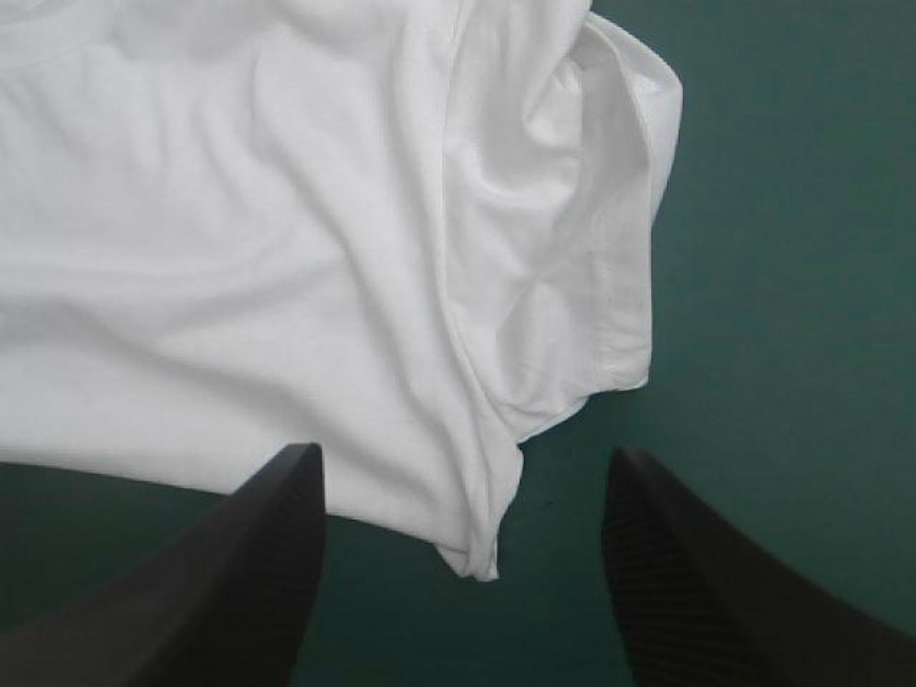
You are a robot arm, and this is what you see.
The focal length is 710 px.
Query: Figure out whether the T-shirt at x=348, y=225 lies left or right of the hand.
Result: left
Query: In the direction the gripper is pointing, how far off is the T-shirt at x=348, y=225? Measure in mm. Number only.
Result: 201
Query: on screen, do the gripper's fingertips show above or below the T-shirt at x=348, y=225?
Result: below
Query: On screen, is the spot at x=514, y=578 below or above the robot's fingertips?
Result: below
